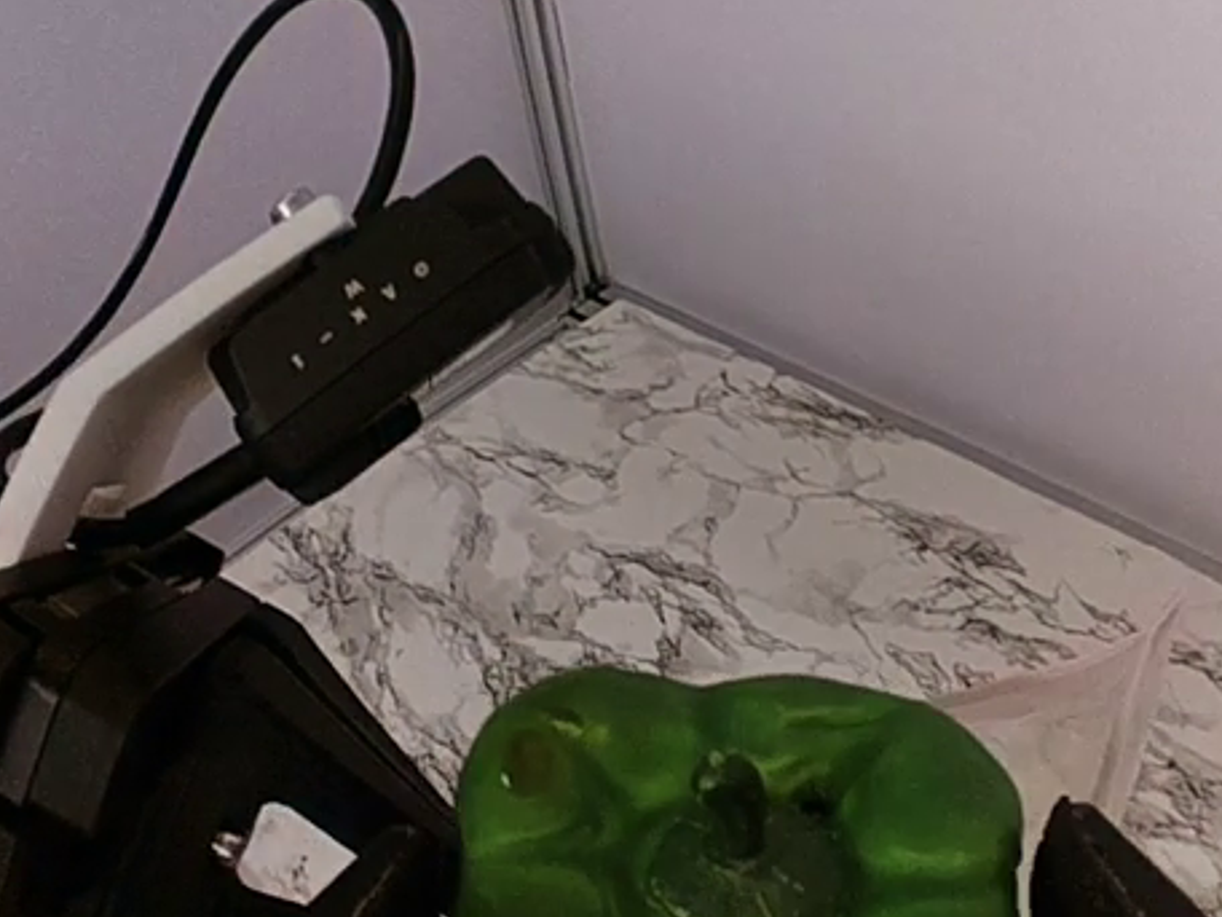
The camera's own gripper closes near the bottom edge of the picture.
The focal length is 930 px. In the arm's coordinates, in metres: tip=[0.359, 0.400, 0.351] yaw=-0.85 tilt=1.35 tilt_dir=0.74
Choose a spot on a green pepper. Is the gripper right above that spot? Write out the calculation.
Green pepper: pixel (743, 870)
Going straight down, the gripper lands at: (727, 876)
Offset right in the picture ≈ 0.002 m
Offset up in the picture ≈ -0.003 m
Picture right, in the arm's axes = (cos(yaw), sin(yaw)) = (cos(-0.85), sin(-0.85)) = (0.660, -0.751)
Picture up, in the arm's axes = (-sin(yaw), cos(yaw)) = (0.751, 0.660)
Move = offset right × picture right + offset up × picture up = 0.002 × (0.660, -0.751) + (-0.003) × (0.751, 0.660) = (-0.001, -0.003) m
New position = tip + move = (0.359, 0.400) + (-0.001, -0.003) = (0.358, 0.397) m
Distance to move = √((-0.001)² + (-0.003)²) = 0.003 m
Lined up (within 0.02 m)? 0.003 < 0.02, so yes
